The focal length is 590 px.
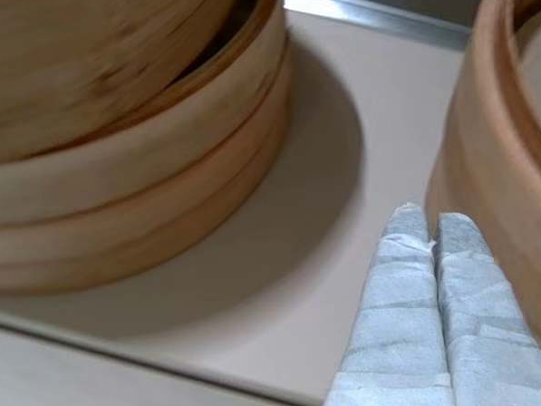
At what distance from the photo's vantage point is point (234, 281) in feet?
1.09

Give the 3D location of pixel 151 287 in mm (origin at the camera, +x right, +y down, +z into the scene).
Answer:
(-63, 47, 333)

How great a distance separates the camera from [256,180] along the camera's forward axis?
0.35m

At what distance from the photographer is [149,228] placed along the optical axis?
12.20 inches

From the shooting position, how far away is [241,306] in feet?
1.06

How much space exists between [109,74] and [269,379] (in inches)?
6.42

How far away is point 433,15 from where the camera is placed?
0.47 metres

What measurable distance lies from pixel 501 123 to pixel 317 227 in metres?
0.14

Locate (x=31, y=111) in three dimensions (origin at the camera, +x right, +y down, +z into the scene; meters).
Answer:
(-0.083, -0.032, 0.231)

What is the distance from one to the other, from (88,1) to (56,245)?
0.423 ft

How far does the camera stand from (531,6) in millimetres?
295

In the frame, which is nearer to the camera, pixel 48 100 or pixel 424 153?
pixel 48 100

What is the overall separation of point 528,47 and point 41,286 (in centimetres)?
27.8

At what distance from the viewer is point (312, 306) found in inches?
12.61

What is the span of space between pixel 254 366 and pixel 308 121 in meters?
0.17

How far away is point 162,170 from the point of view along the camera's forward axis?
28.4cm

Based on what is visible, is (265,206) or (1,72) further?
(265,206)

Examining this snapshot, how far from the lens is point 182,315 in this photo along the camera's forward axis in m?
0.32

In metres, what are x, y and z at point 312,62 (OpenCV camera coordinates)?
(0.031, -0.097, 0.421)

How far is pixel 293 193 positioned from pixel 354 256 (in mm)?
55

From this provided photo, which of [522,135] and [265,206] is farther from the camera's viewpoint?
[265,206]
